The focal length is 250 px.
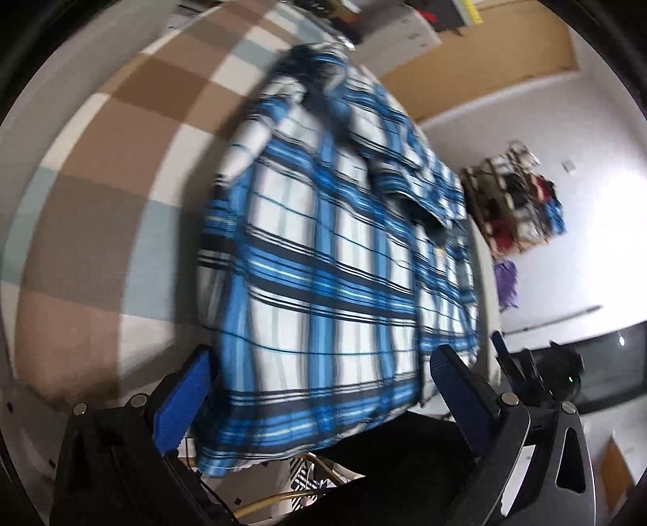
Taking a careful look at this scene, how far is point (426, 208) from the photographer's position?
0.971ft

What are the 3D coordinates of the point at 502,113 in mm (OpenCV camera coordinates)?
(1528, -1387, 1356)

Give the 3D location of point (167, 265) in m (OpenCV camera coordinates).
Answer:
(-0.079, -0.005, 0.109)

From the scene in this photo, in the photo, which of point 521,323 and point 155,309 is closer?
point 155,309

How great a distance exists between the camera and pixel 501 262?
1.20 meters

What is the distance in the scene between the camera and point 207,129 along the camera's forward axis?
136 millimetres

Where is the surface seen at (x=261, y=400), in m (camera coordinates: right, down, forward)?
(-0.031, 0.063, 0.113)

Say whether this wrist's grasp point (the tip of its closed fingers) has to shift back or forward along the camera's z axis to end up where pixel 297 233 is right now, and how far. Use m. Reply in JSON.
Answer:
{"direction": "forward", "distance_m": 0.037}

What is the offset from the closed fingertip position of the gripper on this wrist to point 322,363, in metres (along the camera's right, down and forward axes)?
(0.000, 0.022, 0.024)

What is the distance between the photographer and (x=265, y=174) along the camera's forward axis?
0.510ft

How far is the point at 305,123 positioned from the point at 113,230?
0.614ft

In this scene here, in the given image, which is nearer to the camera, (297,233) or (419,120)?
(297,233)

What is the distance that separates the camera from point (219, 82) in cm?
14.4

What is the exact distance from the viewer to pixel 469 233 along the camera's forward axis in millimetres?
522

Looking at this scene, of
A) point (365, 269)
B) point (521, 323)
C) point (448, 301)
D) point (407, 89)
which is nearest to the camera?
point (365, 269)

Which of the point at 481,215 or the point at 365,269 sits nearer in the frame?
the point at 365,269

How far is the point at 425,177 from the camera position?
323 mm

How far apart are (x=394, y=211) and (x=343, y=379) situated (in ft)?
0.67

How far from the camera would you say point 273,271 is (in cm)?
14.6

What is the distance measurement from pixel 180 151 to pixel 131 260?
0.244 ft

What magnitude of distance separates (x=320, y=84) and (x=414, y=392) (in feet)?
1.03

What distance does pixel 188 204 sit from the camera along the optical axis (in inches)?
4.84

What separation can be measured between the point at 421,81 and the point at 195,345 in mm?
2283

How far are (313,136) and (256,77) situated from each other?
8.6 centimetres

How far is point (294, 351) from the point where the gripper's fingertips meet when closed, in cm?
2.1

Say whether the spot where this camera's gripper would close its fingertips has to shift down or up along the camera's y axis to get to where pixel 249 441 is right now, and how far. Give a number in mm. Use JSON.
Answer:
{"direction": "down", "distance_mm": 47}

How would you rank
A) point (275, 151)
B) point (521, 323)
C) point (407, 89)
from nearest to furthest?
point (275, 151)
point (521, 323)
point (407, 89)
